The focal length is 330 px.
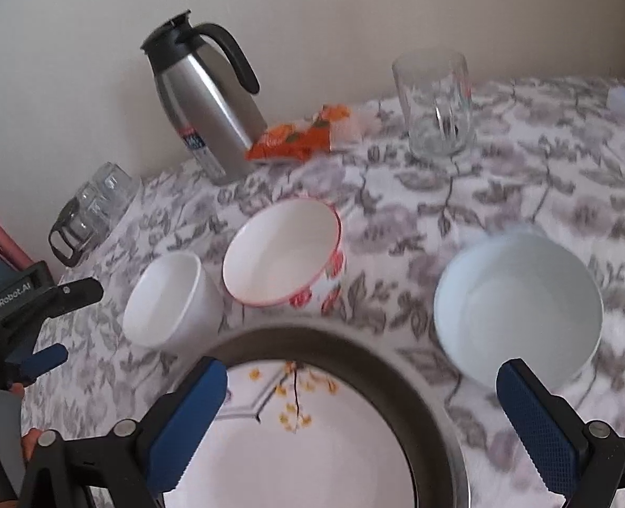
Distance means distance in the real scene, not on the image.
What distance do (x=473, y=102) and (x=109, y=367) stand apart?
0.639m

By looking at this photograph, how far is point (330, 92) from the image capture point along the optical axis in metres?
0.513

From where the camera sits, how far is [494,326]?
0.652ft

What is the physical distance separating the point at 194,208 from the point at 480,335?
0.456m

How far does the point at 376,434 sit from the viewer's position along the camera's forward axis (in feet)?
0.530

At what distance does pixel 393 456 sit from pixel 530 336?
12.7 cm

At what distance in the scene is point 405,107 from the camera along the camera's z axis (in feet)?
1.041

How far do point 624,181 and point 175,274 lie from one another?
517mm

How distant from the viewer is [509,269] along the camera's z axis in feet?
0.668

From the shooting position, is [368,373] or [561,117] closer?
[368,373]

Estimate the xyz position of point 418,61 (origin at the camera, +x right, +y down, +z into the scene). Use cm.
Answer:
(10.6, -21.0, 29.2)

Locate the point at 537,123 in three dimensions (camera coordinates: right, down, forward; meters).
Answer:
(0.280, -0.173, 0.317)

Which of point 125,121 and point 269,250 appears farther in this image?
point 125,121

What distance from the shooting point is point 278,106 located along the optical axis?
54.5 centimetres

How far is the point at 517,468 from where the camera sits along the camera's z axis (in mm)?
148

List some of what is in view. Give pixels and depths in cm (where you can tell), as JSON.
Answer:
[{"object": "clear drinking glass", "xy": [435, 111]}, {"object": "steel thermos jug", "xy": [205, 103], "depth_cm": 40.7}, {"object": "steel basin", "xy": [438, 399]}, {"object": "flowered bench", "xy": [538, 187], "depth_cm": 26.4}, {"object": "orange snack packet", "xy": [300, 136], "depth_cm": 43.3}, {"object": "pale blue bowl", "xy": [519, 309], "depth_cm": 19.5}]

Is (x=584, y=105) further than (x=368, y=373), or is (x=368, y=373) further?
(x=584, y=105)

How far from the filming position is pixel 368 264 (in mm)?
299
